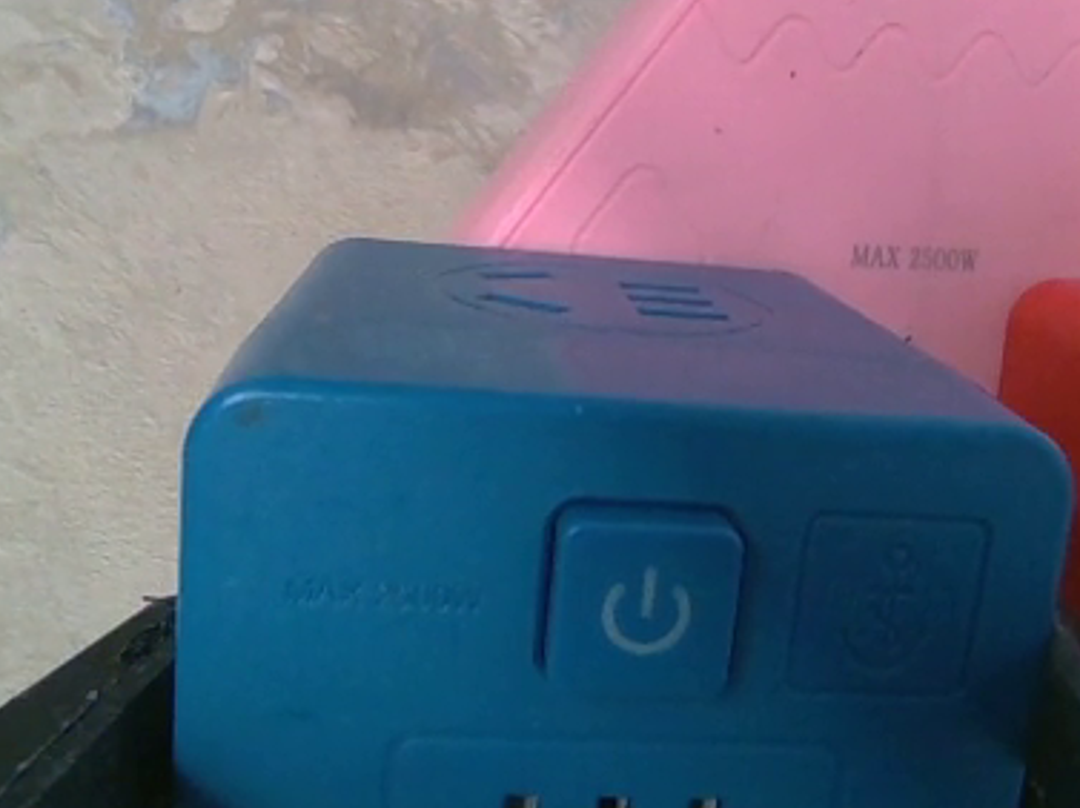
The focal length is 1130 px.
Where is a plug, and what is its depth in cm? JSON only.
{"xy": [620, 591], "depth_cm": 7.1}
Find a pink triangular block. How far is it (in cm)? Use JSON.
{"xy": [906, 78], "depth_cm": 12.8}
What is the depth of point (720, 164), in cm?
12.7
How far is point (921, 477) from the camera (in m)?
0.07
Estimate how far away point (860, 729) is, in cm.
7.5
